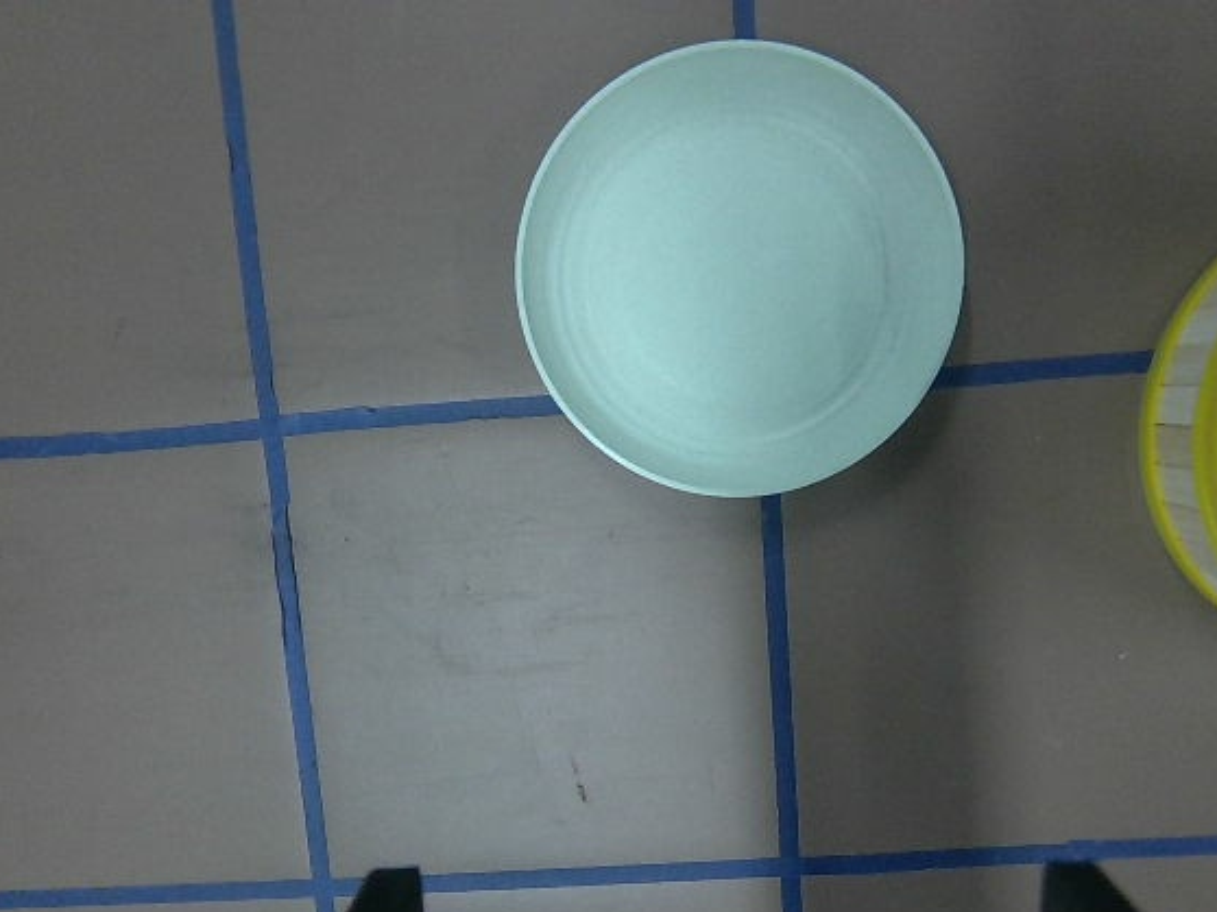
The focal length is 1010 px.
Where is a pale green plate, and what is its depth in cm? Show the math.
Location: (742, 267)
Edges: (577, 429), (900, 107)
Size in the image = sqrt((900 - 577)^2 + (429 - 107)^2) = 456 px
True size: about 19.9 cm
Distance = focal length * true size / size in the image = 1010 * 19.9 / 456 = 44.1 cm
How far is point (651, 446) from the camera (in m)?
0.473
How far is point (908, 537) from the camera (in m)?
0.487
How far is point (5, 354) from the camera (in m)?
0.494
